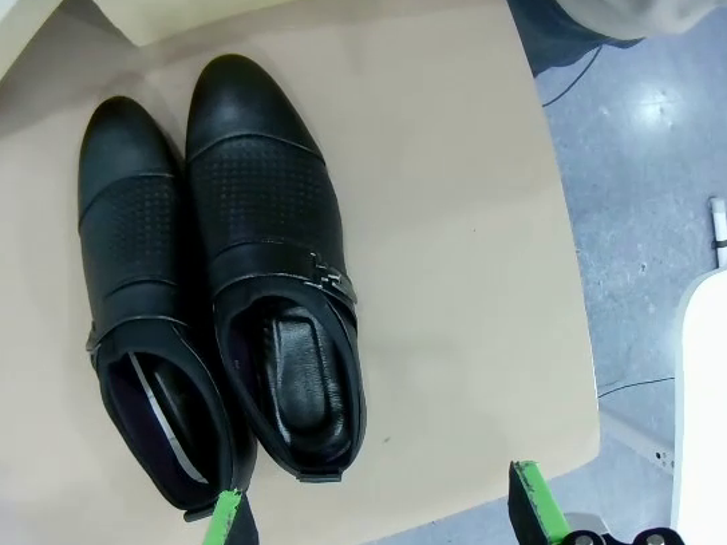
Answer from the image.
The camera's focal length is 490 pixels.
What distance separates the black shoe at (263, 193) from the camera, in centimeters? 26.7 centimetres
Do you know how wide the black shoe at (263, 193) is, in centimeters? 8.0 centimetres
